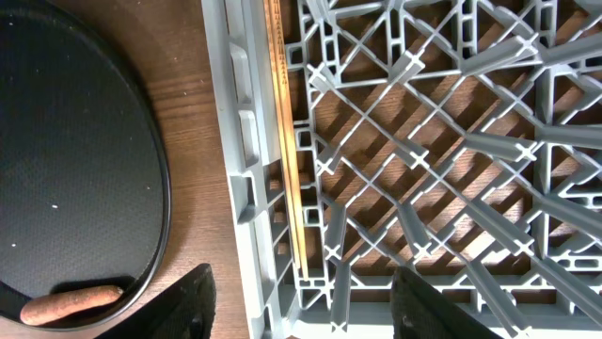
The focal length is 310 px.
Operator: Between pixel (x=63, y=116) and pixel (x=229, y=59), which is nearer the lens? Use a full sentence.
Robot: From the camera's viewpoint, the closer of pixel (x=229, y=59) and pixel (x=63, y=116) is pixel (x=229, y=59).
Operator: Let me check the distance from pixel (x=410, y=295) to pixel (x=63, y=116). [cm] Use a full sentence.
Robot: Measured in 3D, the distance from pixel (x=410, y=295) to pixel (x=63, y=116) is 37.2 cm.
Operator: Pixel (x=25, y=59) — depth? [cm] Use a full sentence.
Robot: Along the camera's viewing axis, pixel (x=25, y=59) is 31.2 cm out.
Operator: camera to pixel (x=410, y=295) distance pls
[cm] Use a full sentence.
Robot: Seen from the camera, pixel (x=410, y=295) lies at a depth of 7.7 cm.
Operator: does pixel (x=465, y=205) sit further than 20 cm away from the lens
Reply YES or NO.
Robot: YES.
